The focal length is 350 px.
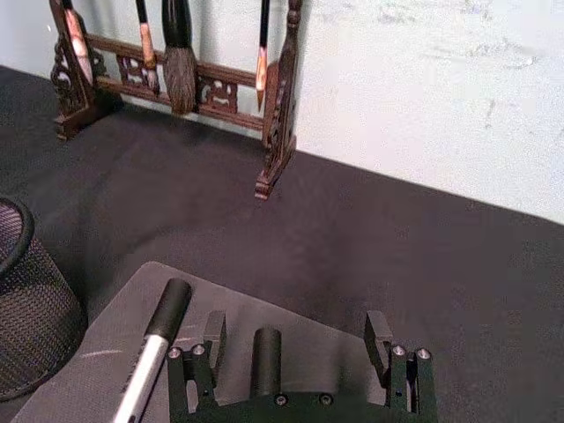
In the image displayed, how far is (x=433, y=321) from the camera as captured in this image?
0.27 m

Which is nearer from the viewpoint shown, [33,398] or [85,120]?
[33,398]

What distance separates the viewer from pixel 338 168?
40.8 cm

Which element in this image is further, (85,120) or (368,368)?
(85,120)

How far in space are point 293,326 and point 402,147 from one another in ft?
0.76

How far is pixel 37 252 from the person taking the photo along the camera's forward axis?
19.6cm

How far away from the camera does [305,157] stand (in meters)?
0.42

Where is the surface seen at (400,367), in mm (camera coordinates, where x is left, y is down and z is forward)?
(-49, 63, 140)

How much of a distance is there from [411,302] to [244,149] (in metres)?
0.25

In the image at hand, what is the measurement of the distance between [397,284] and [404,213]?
93 mm

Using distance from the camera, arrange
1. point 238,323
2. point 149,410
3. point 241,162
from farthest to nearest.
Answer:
point 241,162 > point 238,323 > point 149,410

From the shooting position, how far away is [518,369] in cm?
24.9

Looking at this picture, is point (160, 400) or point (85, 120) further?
point (85, 120)

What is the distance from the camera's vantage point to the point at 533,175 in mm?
346

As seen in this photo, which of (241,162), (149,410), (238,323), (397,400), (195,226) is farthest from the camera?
(241,162)

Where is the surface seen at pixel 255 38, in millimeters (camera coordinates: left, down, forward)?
(26, -182, 362)

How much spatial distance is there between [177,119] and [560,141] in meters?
0.42

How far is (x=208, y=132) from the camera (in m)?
0.44

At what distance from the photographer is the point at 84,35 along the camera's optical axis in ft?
1.17

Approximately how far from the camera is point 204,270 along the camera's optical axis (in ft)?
0.95

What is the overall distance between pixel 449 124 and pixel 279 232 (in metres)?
0.20

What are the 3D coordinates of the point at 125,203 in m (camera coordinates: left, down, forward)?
(0.152, -0.009, 0.341)

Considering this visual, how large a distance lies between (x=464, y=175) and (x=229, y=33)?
0.967 feet
